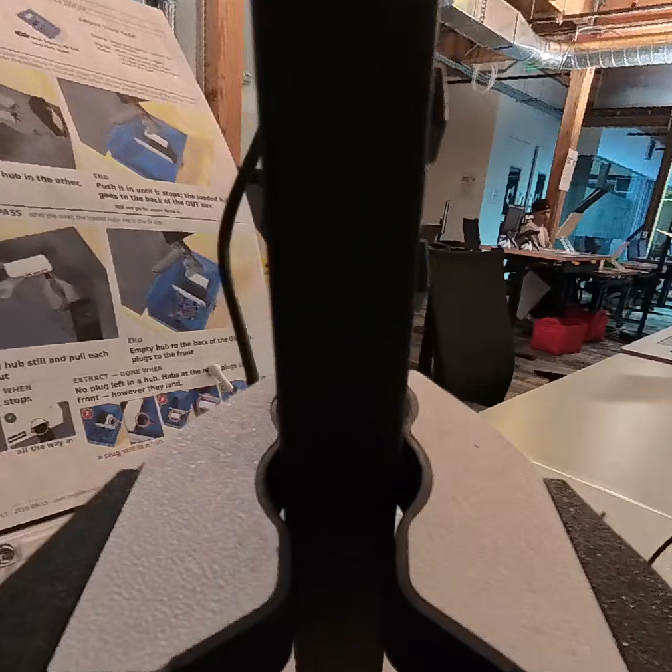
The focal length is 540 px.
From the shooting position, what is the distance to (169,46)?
54.6 cm

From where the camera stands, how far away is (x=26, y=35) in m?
0.434

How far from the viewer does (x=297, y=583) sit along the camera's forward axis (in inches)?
3.91

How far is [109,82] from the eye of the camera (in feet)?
1.525

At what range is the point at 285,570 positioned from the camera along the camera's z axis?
71mm
